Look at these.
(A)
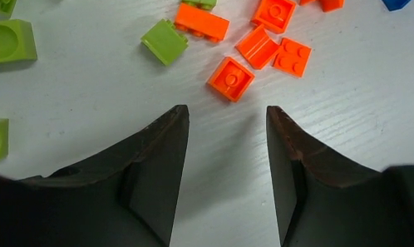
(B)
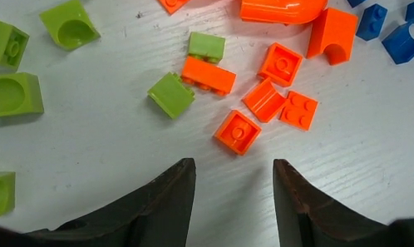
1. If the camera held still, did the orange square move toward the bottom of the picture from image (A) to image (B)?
Yes
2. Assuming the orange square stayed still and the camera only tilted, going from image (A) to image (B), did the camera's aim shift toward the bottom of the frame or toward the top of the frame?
Toward the top of the frame
